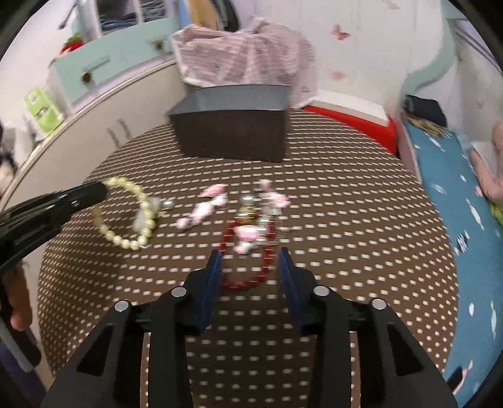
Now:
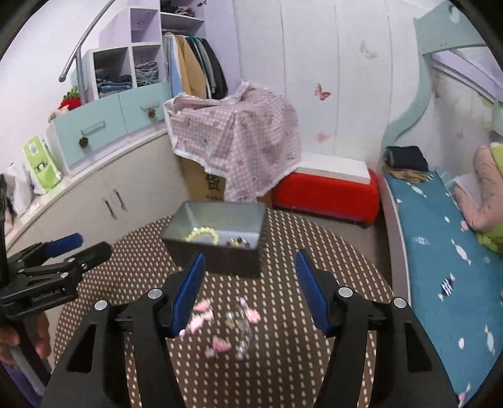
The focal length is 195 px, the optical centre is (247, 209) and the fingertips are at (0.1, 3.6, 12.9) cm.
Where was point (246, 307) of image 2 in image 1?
[269, 190]
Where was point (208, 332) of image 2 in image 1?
[219, 221]
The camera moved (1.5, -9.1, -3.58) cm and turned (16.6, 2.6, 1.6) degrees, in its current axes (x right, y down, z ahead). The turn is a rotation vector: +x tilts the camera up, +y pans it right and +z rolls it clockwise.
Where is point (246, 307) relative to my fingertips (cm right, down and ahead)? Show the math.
Same point in image 1: (269, 190)
Lens distortion: too large to triangulate
Depth: about 22.9 cm
Right of the camera: about -0.1 cm
Down from the camera: about 12.7 cm
Offset = (right, down, depth) - fingertips = (-0.1, 12.7, 22.9) - (0.1, 3.6, 12.9) = (-0.2, 9.1, 10.0) cm
Would closing now pinch that exact spot? no
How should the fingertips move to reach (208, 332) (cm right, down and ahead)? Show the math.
Same point in image 1: (219, 221)
Lens distortion: too large to triangulate
Depth: about 20.9 cm
Right of the camera: about -4.9 cm
Down from the camera: about 15.7 cm
Offset = (right, down, depth) - fingertips = (-4.9, 15.7, 20.9) - (0.1, 3.6, 12.9) = (-5.0, 12.1, 8.0) cm
Would closing now pinch that exact spot? no
